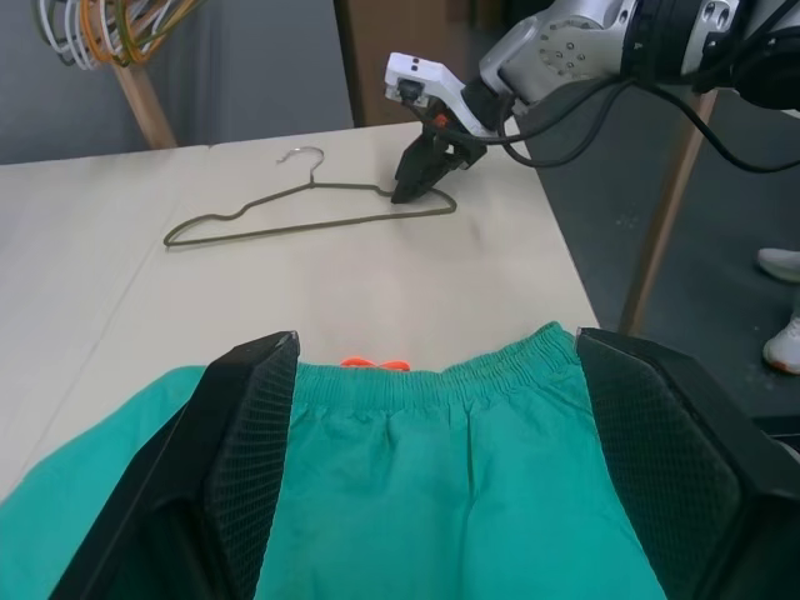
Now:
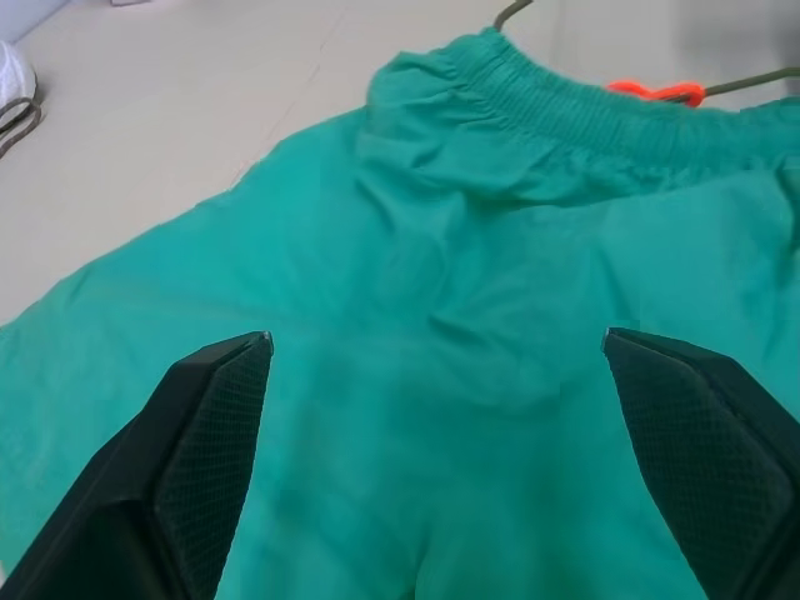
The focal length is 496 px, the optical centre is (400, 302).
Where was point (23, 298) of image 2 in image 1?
out of view
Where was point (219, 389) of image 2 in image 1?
on the gripper
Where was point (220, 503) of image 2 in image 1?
on the gripper
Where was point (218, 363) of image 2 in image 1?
on the gripper
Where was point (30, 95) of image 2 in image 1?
out of view
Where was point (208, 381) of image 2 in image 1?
on the gripper
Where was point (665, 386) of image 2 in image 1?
on the gripper
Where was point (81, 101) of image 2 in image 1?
out of view
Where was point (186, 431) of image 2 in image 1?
on the gripper
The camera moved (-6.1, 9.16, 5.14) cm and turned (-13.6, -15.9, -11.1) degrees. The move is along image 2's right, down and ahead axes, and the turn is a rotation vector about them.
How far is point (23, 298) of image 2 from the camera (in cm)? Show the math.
In image 1: out of view, so can't triangulate
Estimated depth ≈ 26.2 cm
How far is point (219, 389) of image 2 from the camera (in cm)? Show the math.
In image 1: it moves with the camera, so can't triangulate
Estimated depth ≈ 7.6 cm
